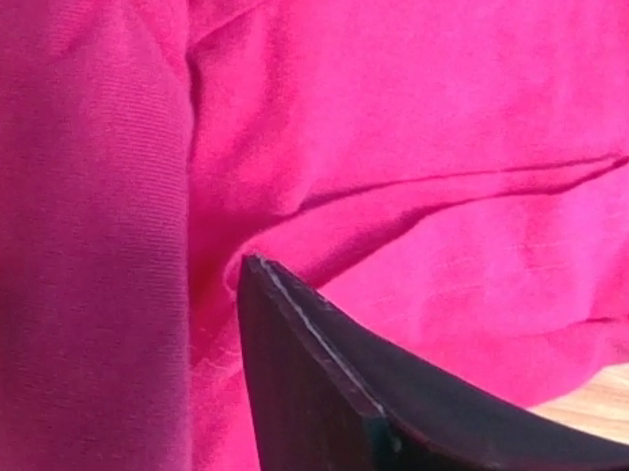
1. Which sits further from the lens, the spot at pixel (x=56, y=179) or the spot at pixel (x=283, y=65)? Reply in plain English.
That would be the spot at pixel (x=283, y=65).
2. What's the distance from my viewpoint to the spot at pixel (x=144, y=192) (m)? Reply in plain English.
Depth: 0.155m.
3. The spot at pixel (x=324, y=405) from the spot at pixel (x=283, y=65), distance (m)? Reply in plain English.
It comes to 0.133m.
